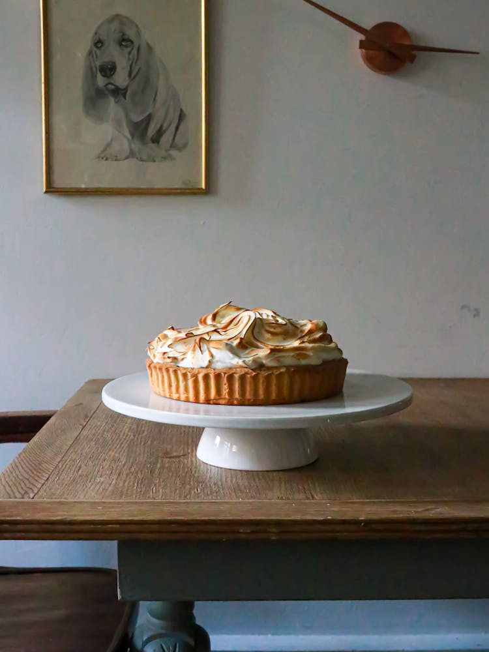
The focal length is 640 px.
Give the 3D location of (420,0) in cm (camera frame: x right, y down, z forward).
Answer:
(39, -71, 141)

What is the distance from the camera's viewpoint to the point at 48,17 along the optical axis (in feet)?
4.53

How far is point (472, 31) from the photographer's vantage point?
55.9 inches

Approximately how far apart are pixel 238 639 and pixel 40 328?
84cm

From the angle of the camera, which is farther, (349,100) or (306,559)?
(349,100)

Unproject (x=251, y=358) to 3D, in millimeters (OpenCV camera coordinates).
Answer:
(9, 41, 794)

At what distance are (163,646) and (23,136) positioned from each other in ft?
3.52

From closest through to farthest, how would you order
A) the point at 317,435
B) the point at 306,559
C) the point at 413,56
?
the point at 306,559 < the point at 317,435 < the point at 413,56

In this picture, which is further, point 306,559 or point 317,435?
point 317,435

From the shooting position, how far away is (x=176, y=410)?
0.75m

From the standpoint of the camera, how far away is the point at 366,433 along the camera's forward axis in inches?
39.9

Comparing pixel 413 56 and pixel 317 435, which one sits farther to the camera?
pixel 413 56

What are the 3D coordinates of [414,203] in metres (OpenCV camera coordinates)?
(0.38, -0.28, 1.44)

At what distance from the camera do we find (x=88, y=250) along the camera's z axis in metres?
1.43

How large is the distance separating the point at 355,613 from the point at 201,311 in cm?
78

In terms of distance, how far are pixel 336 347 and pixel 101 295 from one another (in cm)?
74

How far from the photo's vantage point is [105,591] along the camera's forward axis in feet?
3.46

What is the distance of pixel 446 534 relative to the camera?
663mm

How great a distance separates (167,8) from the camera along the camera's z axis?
139cm

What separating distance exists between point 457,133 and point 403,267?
1.05 ft

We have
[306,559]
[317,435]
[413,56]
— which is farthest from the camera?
[413,56]

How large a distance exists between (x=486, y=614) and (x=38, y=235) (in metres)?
1.34

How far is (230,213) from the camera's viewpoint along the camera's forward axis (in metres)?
1.43
